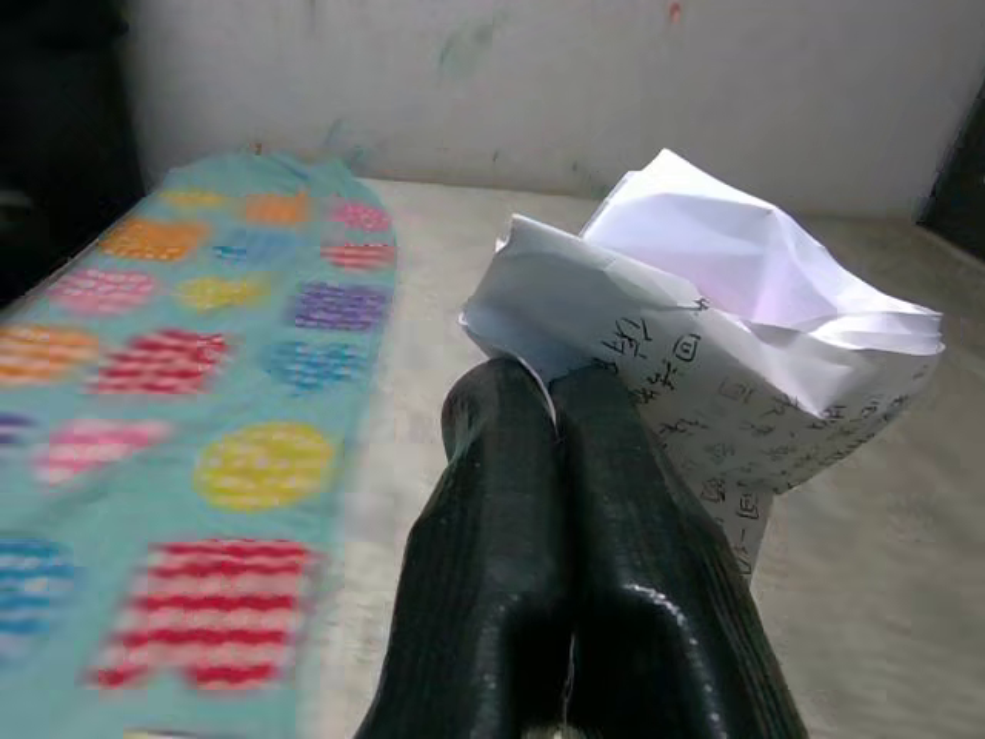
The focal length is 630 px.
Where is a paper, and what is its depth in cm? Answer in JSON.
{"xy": [764, 362], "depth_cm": 9.1}
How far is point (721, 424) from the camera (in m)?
0.098
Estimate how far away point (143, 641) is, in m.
0.440
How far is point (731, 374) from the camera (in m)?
0.092
